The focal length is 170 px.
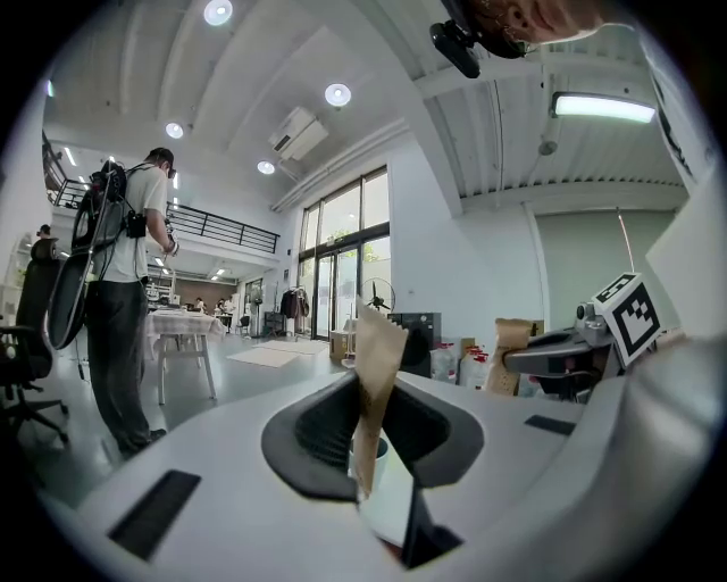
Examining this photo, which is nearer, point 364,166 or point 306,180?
point 364,166

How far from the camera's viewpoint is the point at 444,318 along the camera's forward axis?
2.407 meters

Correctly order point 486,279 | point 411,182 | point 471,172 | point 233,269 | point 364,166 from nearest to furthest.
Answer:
point 471,172, point 486,279, point 411,182, point 364,166, point 233,269

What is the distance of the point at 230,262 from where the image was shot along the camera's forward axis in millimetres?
5164

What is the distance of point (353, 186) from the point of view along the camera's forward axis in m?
4.279

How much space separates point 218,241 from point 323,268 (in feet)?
10.734

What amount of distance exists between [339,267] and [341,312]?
3.639 feet

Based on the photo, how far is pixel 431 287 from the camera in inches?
101.49

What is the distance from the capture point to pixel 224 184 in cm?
408.2

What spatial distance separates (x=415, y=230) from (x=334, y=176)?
3.055m

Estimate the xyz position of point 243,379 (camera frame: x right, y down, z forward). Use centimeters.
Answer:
(-137.9, 102.1, 159.8)

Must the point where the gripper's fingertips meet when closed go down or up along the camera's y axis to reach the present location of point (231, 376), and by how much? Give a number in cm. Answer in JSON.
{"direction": "down", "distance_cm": 97.0}

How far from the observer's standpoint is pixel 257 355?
2.611 m

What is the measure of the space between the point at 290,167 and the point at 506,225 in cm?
581.9

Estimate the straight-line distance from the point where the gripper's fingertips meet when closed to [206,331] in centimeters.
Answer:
163.7

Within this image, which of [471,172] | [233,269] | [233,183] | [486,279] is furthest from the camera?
[233,269]

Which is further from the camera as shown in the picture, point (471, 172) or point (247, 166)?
point (247, 166)

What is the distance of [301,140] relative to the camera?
11.022ft

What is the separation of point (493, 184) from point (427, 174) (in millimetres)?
1279

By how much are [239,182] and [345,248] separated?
14.882 ft

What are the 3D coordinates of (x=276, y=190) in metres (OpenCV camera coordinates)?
(-3.238, -3.708, 5.428)

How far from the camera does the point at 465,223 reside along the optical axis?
232.4 cm

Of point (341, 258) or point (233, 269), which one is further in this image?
point (233, 269)

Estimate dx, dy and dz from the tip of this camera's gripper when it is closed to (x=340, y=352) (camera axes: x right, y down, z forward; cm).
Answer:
(-41.1, 101.3, 268.2)

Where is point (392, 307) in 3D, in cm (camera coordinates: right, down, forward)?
(49.1, 29.9, 291.7)

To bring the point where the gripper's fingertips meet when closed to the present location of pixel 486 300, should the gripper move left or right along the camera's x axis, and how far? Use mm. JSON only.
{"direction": "right", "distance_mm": 1692}

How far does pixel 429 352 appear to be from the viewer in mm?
1727
